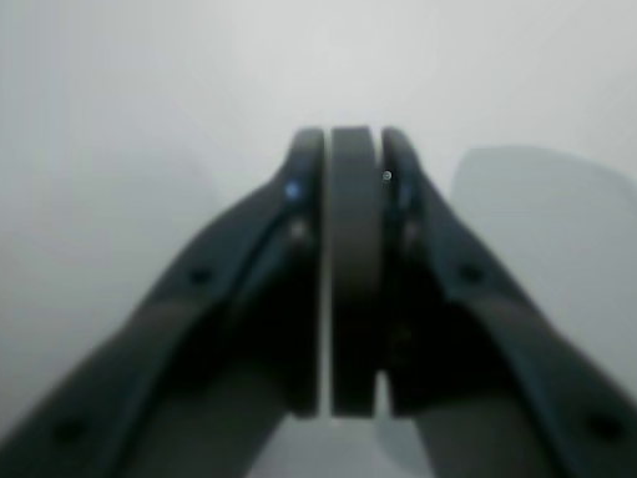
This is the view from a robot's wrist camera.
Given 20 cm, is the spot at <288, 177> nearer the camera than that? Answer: Yep.
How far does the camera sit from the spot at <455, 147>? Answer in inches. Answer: 5.7 in.
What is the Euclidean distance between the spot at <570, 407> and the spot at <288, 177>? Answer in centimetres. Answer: 5.4 cm.
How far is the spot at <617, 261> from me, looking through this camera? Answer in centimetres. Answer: 13.5 cm.
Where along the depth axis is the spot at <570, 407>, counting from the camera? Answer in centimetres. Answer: 6.4 cm.
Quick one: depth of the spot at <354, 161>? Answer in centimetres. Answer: 10.5 cm.
